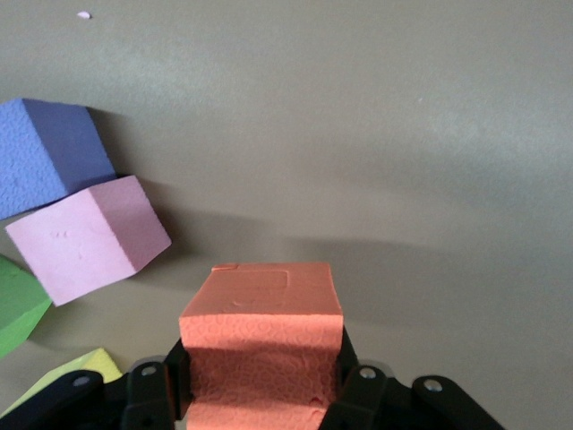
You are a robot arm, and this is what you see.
Making a collage where they overlap and the real depth order is kept, which of the orange block at (261,324) or the purple block at (52,152) goes in front?
the orange block
To make 'the orange block at (261,324) is ___ the camera than the purple block at (52,152)' true, which would you put in the blank, closer to or farther from?
closer to
If one arm comes in from the left edge of the photo and another from the right, which arm is nearer to the green block at (24,300), left or right?
left
If the arm picks up the orange block at (261,324) and sets it down on the green block at (24,300), is its sideways motion in the image leftward?
yes
Which way could the orange block at (261,324) slide in the image and risk hitting the purple block at (52,152), right or left?
left
